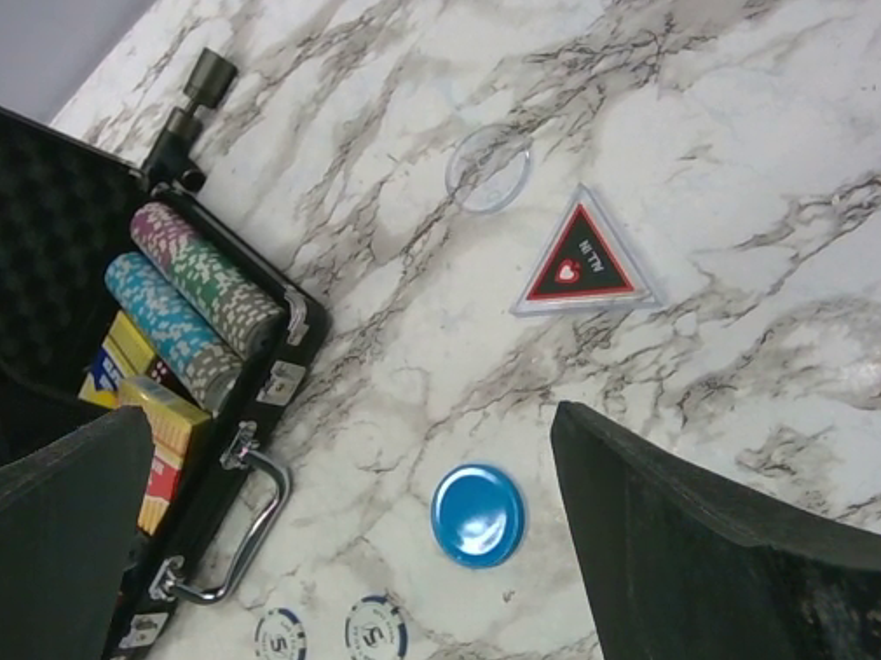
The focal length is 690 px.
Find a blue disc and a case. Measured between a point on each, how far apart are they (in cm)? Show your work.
Blue disc: at (475, 503), depth ≈ 34.0 cm
Case: at (7, 309), depth ≈ 51.7 cm
Difference across the image ≈ 34.5 cm
Depth difference = 51.7 − 34.0 = 17.7 cm
Straight-line distance = √(difference across the image² + depth difference²) = √(34.5² + 17.7²) = 38.8 cm
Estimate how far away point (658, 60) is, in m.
0.328
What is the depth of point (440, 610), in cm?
34.5
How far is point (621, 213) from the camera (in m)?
0.324
